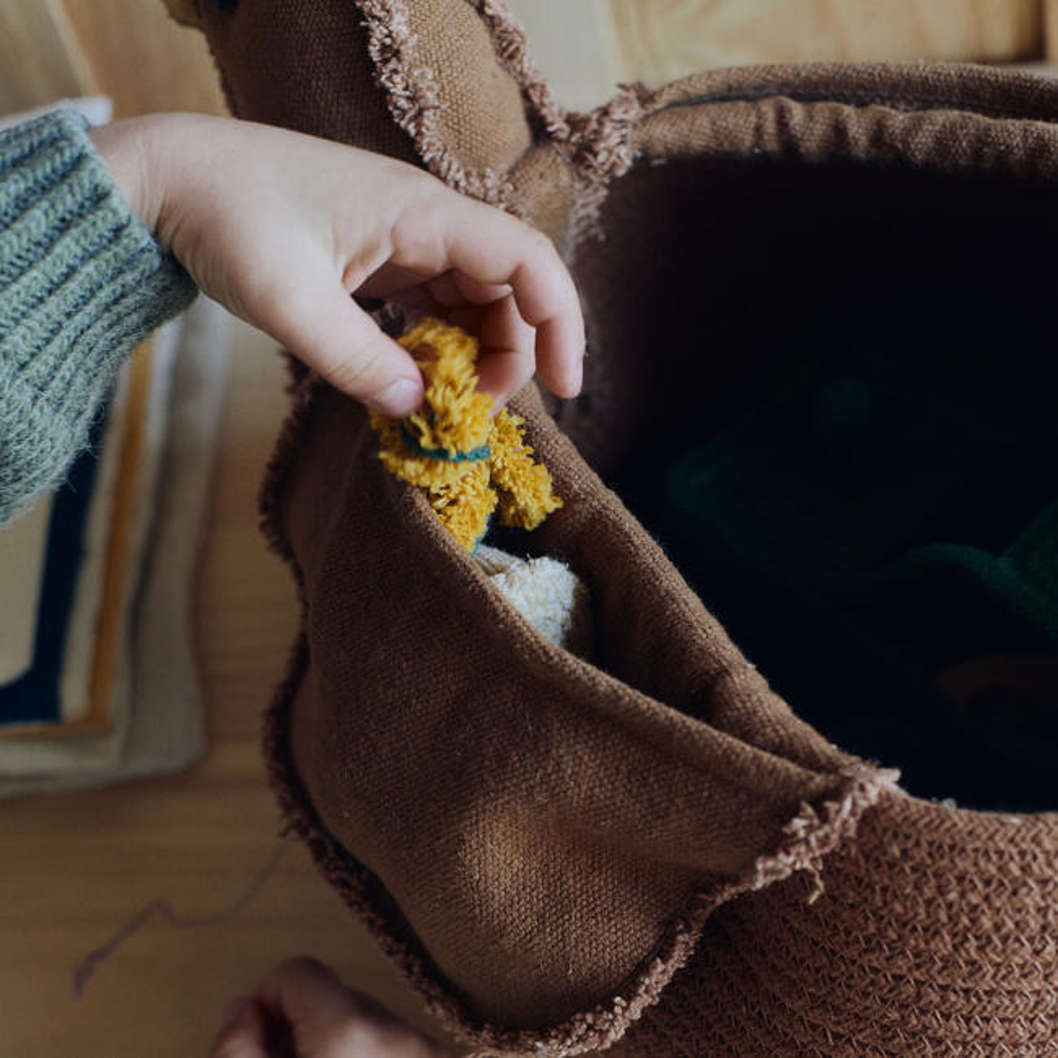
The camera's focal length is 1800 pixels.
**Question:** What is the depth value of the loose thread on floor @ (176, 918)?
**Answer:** approx. 20.2 in

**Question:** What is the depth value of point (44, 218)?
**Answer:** approx. 14.3 in

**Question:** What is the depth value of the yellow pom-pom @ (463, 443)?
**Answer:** approx. 14.6 in

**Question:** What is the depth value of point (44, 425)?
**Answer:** approx. 15.3 in

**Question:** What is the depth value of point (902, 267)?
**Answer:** approx. 19.9 in

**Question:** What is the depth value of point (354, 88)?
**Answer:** approx. 16.2 in

